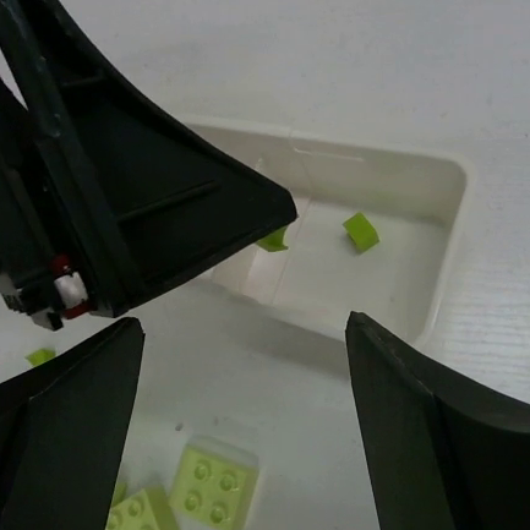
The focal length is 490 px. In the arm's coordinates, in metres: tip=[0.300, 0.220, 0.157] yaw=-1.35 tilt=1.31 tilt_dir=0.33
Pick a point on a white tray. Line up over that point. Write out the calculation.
White tray: pixel (411, 195)
Going straight down, the gripper lands at: (341, 390)
Error right in the image ≈ 0.052 m
Error up in the image ≈ 0.095 m
Image right, in the arm's axes = (cos(yaw), sin(yaw)) = (cos(-1.35), sin(-1.35)) = (0.219, -0.976)
Image up, in the arm's axes = (-sin(yaw), cos(yaw)) = (0.976, 0.219)
Move = error right × image right + error up × image up = 0.052 × (0.219, -0.976) + 0.095 × (0.976, 0.219) = (0.104, -0.030) m
Target = tip + move = (0.300, 0.220) + (0.104, -0.030) = (0.404, 0.190) m
Distance to move = √(0.104² + (-0.030)²) = 0.108 m
Already lined up (within 0.02 m)? 0.108 ≥ 0.02, so no
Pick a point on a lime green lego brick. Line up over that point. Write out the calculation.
Lime green lego brick: pixel (142, 525)
Going straight down, the gripper lands at: (341, 390)
Error right in the image ≈ -0.109 m
Error up in the image ≈ -0.067 m
Image right, in the arm's axes = (cos(yaw), sin(yaw)) = (cos(-1.35), sin(-1.35)) = (0.219, -0.976)
Image up, in the arm's axes = (-sin(yaw), cos(yaw)) = (0.976, 0.219)
Move = error right × image right + error up × image up = -0.109 × (0.219, -0.976) + (-0.067) × (0.976, 0.219) = (-0.089, 0.092) m
Target = tip + move = (0.300, 0.220) + (-0.089, 0.092) = (0.211, 0.312) m
Distance to move = √((-0.089)² + 0.092²) = 0.128 m
Already lined up (within 0.02 m)? 0.128 ≥ 0.02, so no
